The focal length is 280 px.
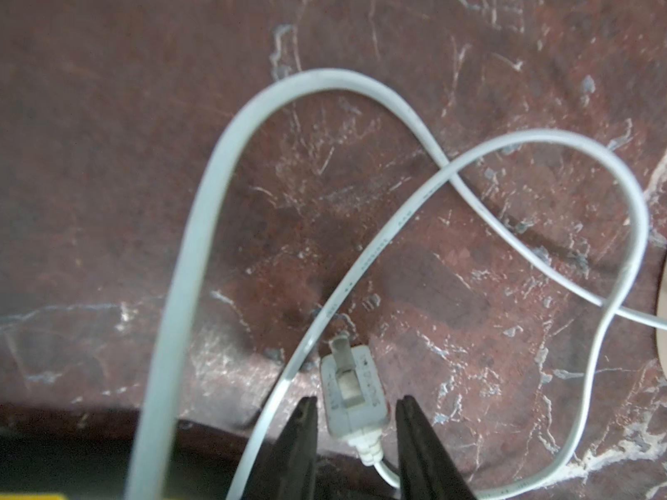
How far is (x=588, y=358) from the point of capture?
0.126m

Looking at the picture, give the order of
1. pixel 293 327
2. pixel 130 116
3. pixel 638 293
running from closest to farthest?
pixel 130 116, pixel 293 327, pixel 638 293

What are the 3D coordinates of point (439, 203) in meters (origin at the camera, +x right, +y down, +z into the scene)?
(0.038, -0.015, 0.097)

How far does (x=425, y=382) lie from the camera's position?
0.118 meters

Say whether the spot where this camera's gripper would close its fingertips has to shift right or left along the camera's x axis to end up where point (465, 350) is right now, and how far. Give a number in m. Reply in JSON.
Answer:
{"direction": "right", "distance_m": 0.049}

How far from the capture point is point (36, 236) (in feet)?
0.272

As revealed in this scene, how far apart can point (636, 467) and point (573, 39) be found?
0.241 metres

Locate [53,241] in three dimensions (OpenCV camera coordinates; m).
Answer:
(-0.077, -0.002, 0.084)

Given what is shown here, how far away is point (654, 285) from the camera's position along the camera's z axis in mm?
124

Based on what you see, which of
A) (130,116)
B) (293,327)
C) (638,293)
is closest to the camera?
(130,116)

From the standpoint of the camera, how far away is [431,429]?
0.074 metres

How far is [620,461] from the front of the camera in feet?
0.523

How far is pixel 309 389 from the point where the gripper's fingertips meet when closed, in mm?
22

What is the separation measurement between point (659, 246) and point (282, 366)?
17.6 centimetres

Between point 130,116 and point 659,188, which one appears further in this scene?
point 659,188

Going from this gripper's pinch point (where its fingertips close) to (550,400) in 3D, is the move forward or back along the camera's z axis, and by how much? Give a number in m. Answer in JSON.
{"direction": "forward", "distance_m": 0.039}

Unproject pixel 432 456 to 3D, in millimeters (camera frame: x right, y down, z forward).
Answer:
(24, 46, 66)

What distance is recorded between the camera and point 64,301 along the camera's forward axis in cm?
8.9

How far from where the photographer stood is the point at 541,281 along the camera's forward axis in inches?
4.46

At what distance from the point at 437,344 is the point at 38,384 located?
0.444 feet

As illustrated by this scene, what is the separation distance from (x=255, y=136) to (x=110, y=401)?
0.308 ft

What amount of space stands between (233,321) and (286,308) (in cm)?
1.8

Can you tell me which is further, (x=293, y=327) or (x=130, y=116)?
(x=293, y=327)

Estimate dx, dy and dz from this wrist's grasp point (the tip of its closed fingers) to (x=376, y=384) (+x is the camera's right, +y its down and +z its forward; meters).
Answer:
(0.006, -0.011, -0.010)

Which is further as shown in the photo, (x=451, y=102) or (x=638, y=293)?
(x=638, y=293)

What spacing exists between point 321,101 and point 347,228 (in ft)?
0.122

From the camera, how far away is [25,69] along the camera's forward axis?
7.3 centimetres
